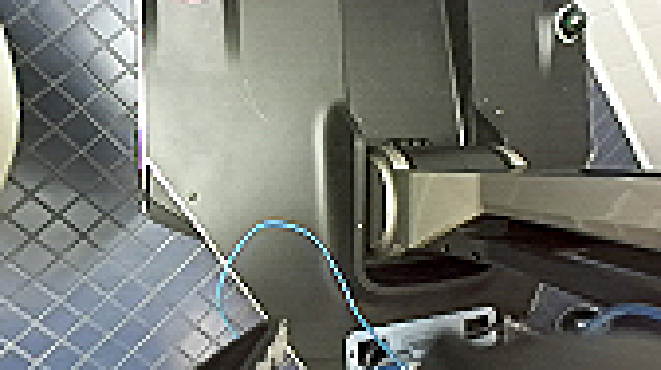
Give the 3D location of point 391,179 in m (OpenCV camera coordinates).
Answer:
(0.065, -0.016, 0.351)

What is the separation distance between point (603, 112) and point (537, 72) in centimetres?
65.4

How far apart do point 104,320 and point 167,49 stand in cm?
52.8

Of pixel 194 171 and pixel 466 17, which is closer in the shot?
pixel 194 171

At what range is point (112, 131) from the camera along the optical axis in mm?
611

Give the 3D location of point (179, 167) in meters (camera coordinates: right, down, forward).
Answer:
(-0.152, -0.029, 0.364)

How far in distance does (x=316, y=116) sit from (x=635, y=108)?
1013mm

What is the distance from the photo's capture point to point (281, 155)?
0.395 meters

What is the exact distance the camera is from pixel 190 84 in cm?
37.2

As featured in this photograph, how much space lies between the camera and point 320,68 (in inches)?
16.24

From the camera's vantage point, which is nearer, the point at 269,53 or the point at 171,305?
the point at 269,53

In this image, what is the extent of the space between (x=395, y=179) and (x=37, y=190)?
599 millimetres

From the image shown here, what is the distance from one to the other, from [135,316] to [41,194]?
0.267 meters

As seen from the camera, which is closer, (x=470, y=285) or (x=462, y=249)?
(x=462, y=249)

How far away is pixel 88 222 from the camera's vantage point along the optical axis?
61.5 centimetres

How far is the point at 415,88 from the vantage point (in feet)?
1.593

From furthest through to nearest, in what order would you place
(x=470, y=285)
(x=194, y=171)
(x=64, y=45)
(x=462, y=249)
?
(x=64, y=45) → (x=470, y=285) → (x=194, y=171) → (x=462, y=249)

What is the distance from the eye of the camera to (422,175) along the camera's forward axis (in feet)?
1.024

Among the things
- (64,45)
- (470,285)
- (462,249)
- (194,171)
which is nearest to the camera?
(462,249)

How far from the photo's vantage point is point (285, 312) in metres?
0.406

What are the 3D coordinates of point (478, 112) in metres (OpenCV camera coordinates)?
(0.206, -0.112, 0.477)

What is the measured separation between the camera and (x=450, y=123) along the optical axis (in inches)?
19.50

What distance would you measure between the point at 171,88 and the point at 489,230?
0.335 m
